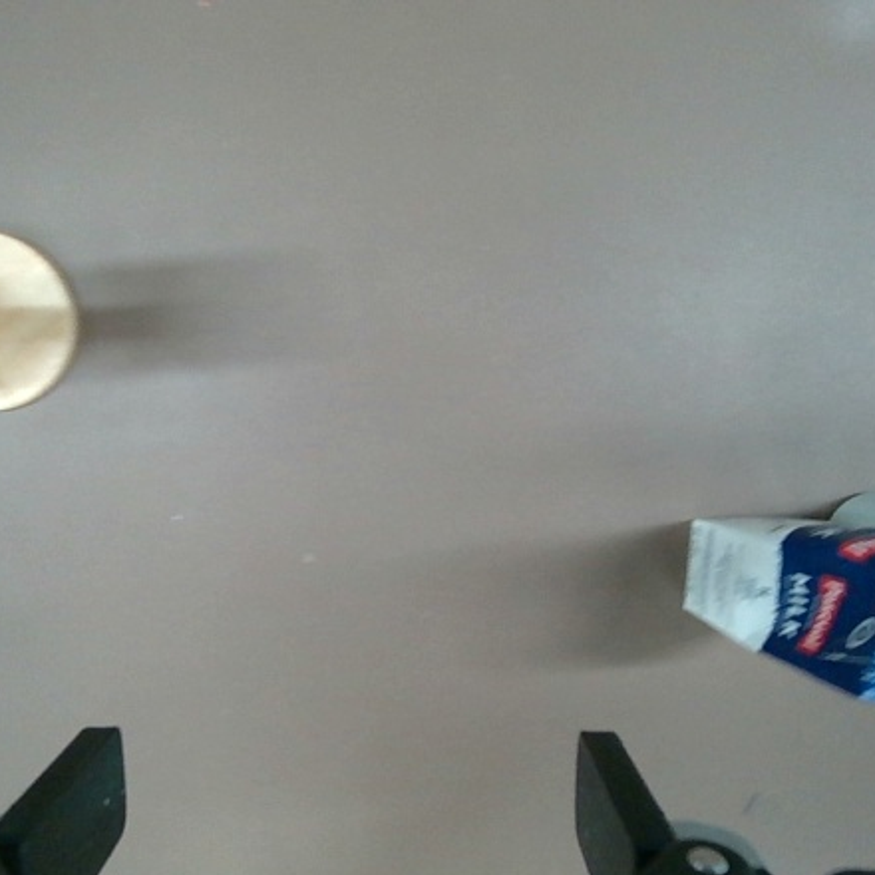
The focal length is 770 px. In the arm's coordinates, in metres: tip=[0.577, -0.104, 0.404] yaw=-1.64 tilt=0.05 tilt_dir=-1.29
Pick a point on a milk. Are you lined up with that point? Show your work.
Milk: at (830, 607)
Spot straight below the gripper: (359, 531)
Gap right in the picture ≈ 0.262 m
Gap up in the picture ≈ -0.028 m
Picture right, in the arm's axes = (cos(yaw), sin(yaw)) = (cos(-1.64), sin(-1.64)) = (-0.069, -0.998)
Picture up, in the arm's axes = (-sin(yaw), cos(yaw)) = (0.998, -0.069)
Move = gap right × picture right + gap up × picture up = 0.262 × (-0.069, -0.998) + (-0.028) × (0.998, -0.069) = (-0.046, -0.260) m
Goal = tip + move = (0.577, -0.104) + (-0.046, -0.260) = (0.531, -0.364) m
Distance to move = √((-0.046)² + (-0.260)²) = 0.264 m
Lined up (within 0.02 m)? 0.264 ≥ 0.02, so no
